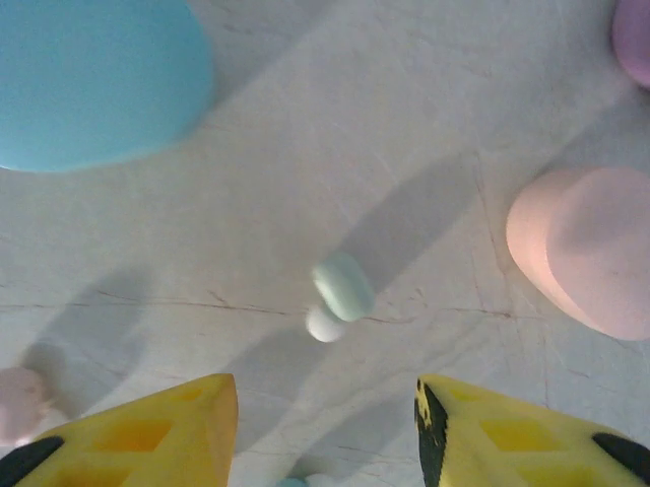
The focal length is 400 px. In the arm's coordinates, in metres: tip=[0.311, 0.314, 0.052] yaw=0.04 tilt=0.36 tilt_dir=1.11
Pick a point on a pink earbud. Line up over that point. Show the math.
Pink earbud: pixel (18, 407)
Where the gripper would land: (305, 336)
Error right in the image ≈ -0.080 m
Error up in the image ≈ -0.011 m
Image right, in the arm's axes = (cos(yaw), sin(yaw)) = (cos(0.04), sin(0.04)) = (0.999, 0.040)
Image up, in the arm's axes = (-sin(yaw), cos(yaw)) = (-0.040, 0.999)
Move = error right × image right + error up × image up = -0.080 × (0.999, 0.040) + (-0.011) × (-0.040, 0.999) = (-0.079, -0.014) m
Target = tip + move = (0.311, 0.314) + (-0.079, -0.014) = (0.232, 0.300) m
Distance to move = √((-0.079)² + (-0.014)²) = 0.080 m
Lined up before moving (within 0.02 m)? 0.080 ≥ 0.02, so no
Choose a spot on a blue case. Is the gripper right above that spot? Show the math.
Blue case: pixel (92, 82)
Where the gripper would land: (305, 336)
Error right in the image ≈ -0.048 m
Error up in the image ≈ 0.071 m
Image right, in the arm's axes = (cos(yaw), sin(yaw)) = (cos(0.04), sin(0.04)) = (0.999, 0.040)
Image up, in the arm's axes = (-sin(yaw), cos(yaw)) = (-0.040, 0.999)
Move = error right × image right + error up × image up = -0.048 × (0.999, 0.040) + 0.071 × (-0.040, 0.999) = (-0.051, 0.069) m
Target = tip + move = (0.311, 0.314) + (-0.051, 0.069) = (0.260, 0.383) m
Distance to move = √((-0.051)² + 0.069²) = 0.086 m
Lined up (within 0.02 m)? 0.086 ≥ 0.02, so no
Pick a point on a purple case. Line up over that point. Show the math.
Purple case: pixel (635, 42)
Where the gripper would land: (305, 336)
Error right in the image ≈ 0.106 m
Error up in the image ≈ 0.093 m
Image right, in the arm's axes = (cos(yaw), sin(yaw)) = (cos(0.04), sin(0.04)) = (0.999, 0.040)
Image up, in the arm's axes = (-sin(yaw), cos(yaw)) = (-0.040, 0.999)
Move = error right × image right + error up × image up = 0.106 × (0.999, 0.040) + 0.093 × (-0.040, 0.999) = (0.102, 0.097) m
Target = tip + move = (0.311, 0.314) + (0.102, 0.097) = (0.413, 0.411) m
Distance to move = √(0.102² + 0.097²) = 0.141 m
Lined up before moving (within 0.02 m)? 0.141 ≥ 0.02, so no
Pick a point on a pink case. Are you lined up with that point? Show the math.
Pink case: pixel (589, 255)
Where the gripper would land: (305, 336)
Error right in the image ≈ 0.078 m
Error up in the image ≈ 0.028 m
Image right, in the arm's axes = (cos(yaw), sin(yaw)) = (cos(0.04), sin(0.04)) = (0.999, 0.040)
Image up, in the arm's axes = (-sin(yaw), cos(yaw)) = (-0.040, 0.999)
Move = error right × image right + error up × image up = 0.078 × (0.999, 0.040) + 0.028 × (-0.040, 0.999) = (0.077, 0.031) m
Target = tip + move = (0.311, 0.314) + (0.077, 0.031) = (0.388, 0.345) m
Distance to move = √(0.077² + 0.031²) = 0.083 m
Lined up (within 0.02 m)? 0.083 ≥ 0.02, so no
